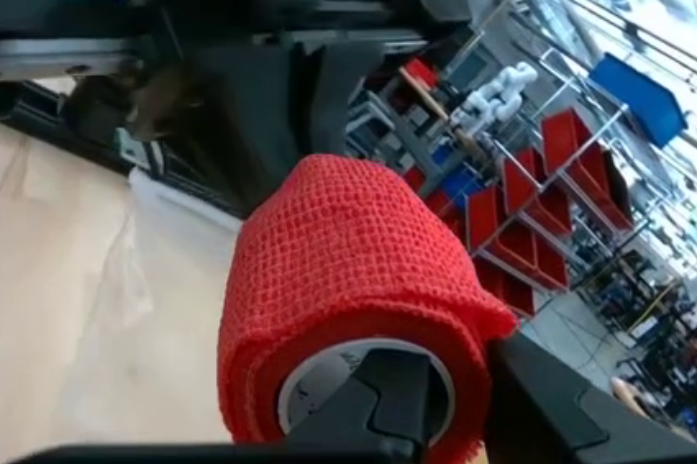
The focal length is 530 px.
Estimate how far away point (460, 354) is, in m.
0.084
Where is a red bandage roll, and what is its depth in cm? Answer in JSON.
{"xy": [351, 274], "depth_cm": 8.6}
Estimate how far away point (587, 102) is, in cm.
321.2
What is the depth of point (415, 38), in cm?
20.4
